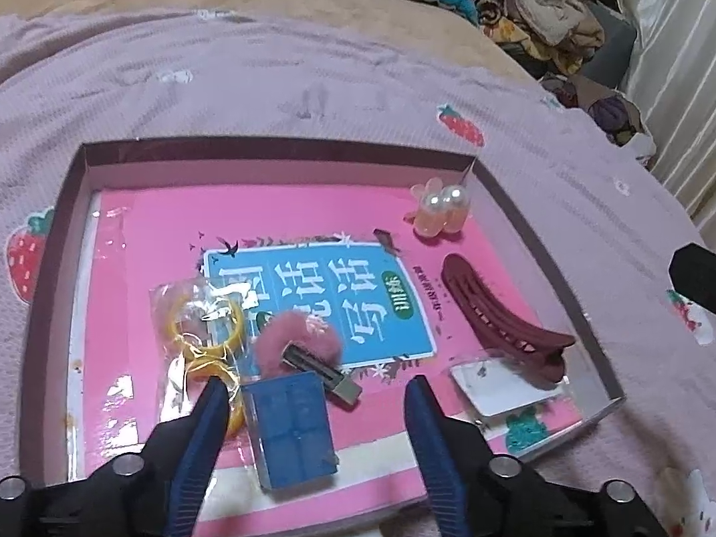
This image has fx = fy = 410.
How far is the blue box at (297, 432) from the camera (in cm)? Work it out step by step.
Actual size ≈ 3.0 cm
Edge pixels: (255, 440), (330, 427)
Size in pixels = sqrt((330 - 255)^2 + (440 - 427)^2) = 76 px
Depth = focal length * actual size / size in pixels = 410 * 3.0 / 76 = 16.2 cm
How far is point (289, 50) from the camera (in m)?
0.443
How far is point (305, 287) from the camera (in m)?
0.232
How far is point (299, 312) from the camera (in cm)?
18.6
